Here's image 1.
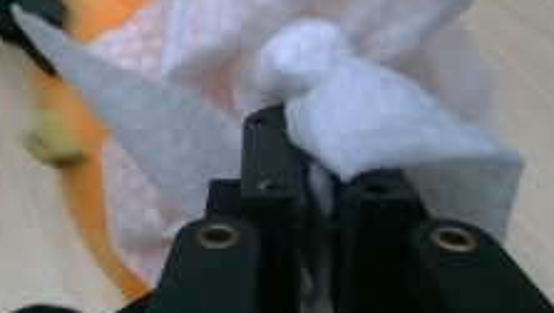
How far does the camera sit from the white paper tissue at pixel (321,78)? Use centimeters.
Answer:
9.4
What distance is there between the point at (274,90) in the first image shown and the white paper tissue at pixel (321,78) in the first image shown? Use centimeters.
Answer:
1.2
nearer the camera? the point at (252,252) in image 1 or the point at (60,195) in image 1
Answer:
point at (252,252) in image 1
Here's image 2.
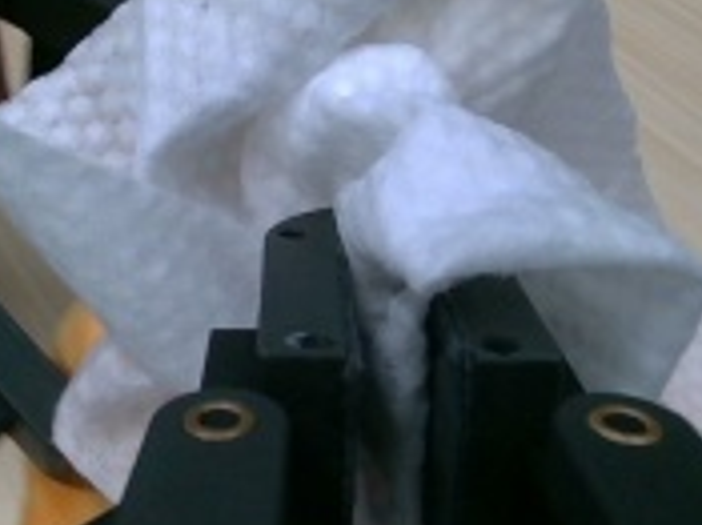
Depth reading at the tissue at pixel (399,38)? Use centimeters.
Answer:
10.3
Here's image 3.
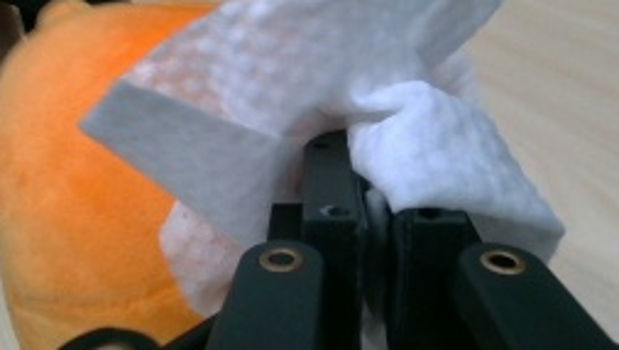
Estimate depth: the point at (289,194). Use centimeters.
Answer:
9.9
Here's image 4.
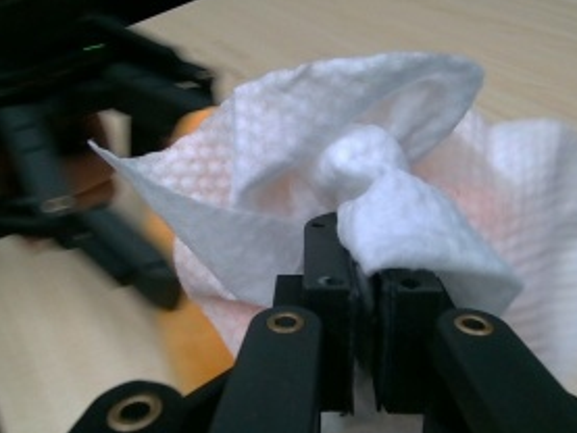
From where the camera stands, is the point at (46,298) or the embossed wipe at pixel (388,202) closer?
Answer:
embossed wipe at pixel (388,202)
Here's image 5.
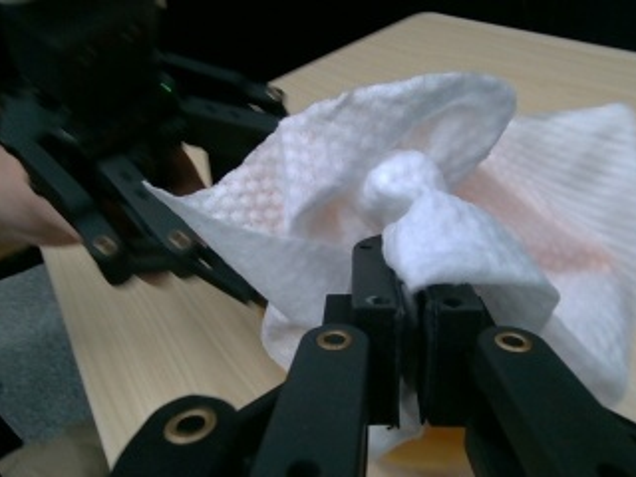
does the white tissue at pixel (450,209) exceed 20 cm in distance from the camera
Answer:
no
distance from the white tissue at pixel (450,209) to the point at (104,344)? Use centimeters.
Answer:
29.7
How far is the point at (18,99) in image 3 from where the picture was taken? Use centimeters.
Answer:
12.6
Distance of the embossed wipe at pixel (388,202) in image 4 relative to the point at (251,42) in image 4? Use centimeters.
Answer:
42.1
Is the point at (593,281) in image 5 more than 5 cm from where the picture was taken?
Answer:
yes
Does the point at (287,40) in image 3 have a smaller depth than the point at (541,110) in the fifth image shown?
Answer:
yes
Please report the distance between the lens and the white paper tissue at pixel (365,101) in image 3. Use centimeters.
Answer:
9.4
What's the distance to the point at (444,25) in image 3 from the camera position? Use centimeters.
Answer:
10.1
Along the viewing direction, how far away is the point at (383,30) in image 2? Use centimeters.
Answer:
10.2
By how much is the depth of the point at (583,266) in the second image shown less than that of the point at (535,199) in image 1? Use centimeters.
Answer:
11.7
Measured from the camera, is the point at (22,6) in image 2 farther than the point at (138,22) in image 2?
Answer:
yes
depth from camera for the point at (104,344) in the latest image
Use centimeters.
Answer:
31.4
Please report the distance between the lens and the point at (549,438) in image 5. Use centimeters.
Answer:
4.6
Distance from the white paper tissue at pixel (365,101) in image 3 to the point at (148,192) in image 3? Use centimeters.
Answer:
4.4
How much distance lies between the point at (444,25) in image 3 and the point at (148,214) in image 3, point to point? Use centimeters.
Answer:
6.6
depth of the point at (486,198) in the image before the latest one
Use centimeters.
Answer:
11.6
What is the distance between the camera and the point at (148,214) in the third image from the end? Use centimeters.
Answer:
9.9
